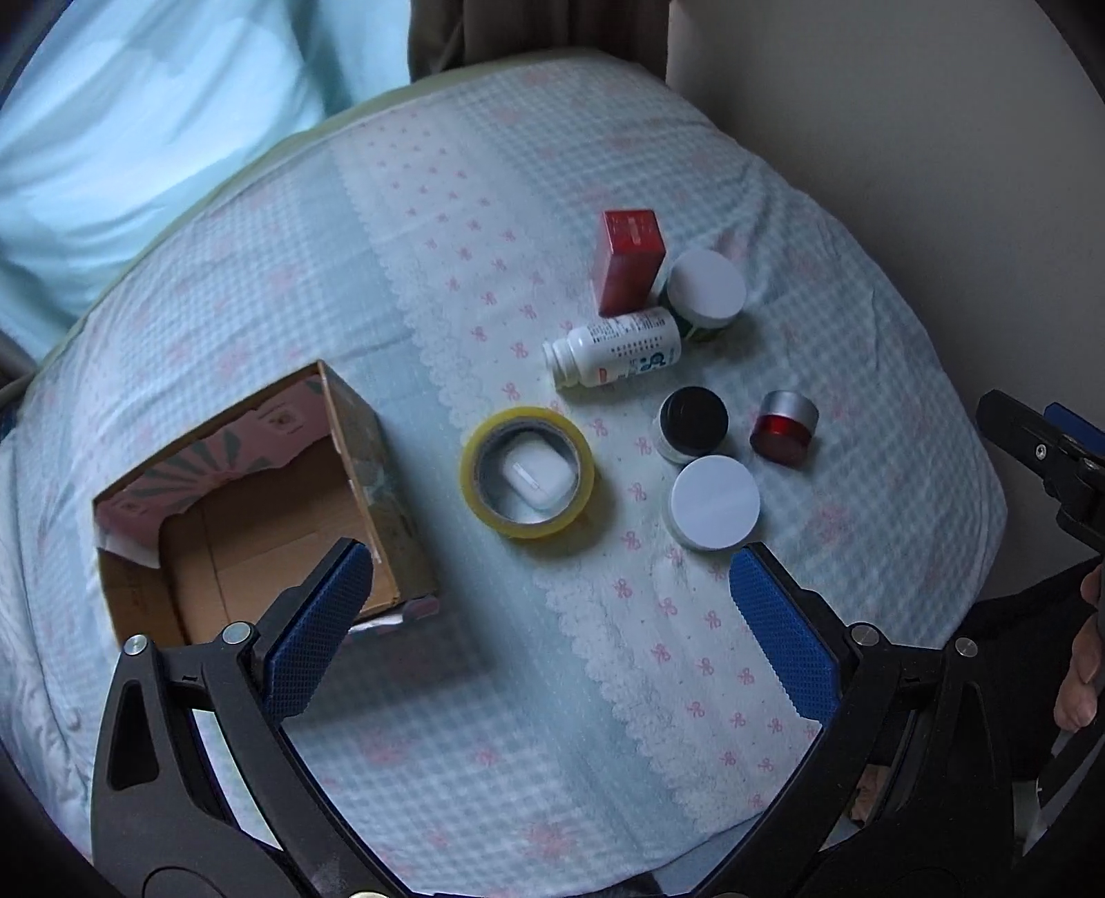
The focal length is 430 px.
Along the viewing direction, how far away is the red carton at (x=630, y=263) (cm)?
29.9 cm
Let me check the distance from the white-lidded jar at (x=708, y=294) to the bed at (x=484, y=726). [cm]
39.8 cm
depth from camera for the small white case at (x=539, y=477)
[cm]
32.3 cm
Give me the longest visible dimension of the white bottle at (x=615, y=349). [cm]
11.0 cm
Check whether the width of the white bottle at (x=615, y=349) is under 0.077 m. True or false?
True
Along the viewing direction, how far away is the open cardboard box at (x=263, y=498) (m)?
0.322 m
